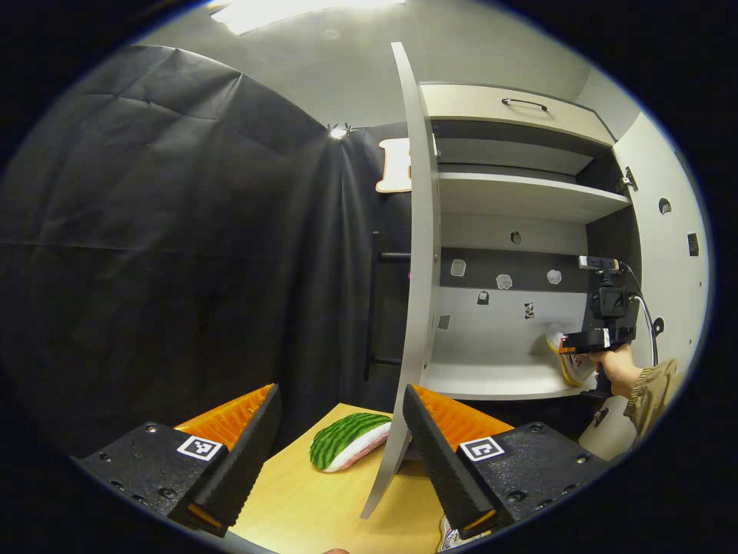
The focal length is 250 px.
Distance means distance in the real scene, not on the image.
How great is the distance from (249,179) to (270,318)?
42.8cm

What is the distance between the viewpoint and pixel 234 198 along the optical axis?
0.493m

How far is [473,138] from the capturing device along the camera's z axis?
1.475 feet

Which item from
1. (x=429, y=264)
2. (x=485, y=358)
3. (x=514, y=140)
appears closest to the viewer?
(x=429, y=264)

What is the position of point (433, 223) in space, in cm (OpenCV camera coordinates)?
(4.6, -4.3, 16.8)

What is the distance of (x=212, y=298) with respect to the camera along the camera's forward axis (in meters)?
0.451

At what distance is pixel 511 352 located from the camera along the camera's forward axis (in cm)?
60.6

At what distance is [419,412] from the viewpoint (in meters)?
0.108

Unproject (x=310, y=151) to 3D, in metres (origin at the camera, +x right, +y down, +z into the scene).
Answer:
(-0.204, -0.523, 0.777)

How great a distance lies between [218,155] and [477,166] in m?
0.697

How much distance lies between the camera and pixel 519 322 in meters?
0.605

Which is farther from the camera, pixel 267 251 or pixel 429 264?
pixel 267 251

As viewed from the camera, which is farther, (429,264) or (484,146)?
(484,146)

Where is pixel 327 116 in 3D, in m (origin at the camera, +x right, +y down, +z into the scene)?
(-0.171, -0.850, 0.907)

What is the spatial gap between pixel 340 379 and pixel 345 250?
0.588m

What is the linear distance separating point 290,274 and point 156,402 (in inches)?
21.42

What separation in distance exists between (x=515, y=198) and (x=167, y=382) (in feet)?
2.815

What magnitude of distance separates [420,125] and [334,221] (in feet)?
2.459

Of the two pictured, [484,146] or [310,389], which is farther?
[310,389]

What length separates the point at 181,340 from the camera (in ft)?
1.220

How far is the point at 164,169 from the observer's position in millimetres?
311

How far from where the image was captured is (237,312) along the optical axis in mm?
520

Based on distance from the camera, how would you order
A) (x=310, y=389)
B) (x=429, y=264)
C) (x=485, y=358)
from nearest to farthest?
(x=429, y=264) < (x=485, y=358) < (x=310, y=389)
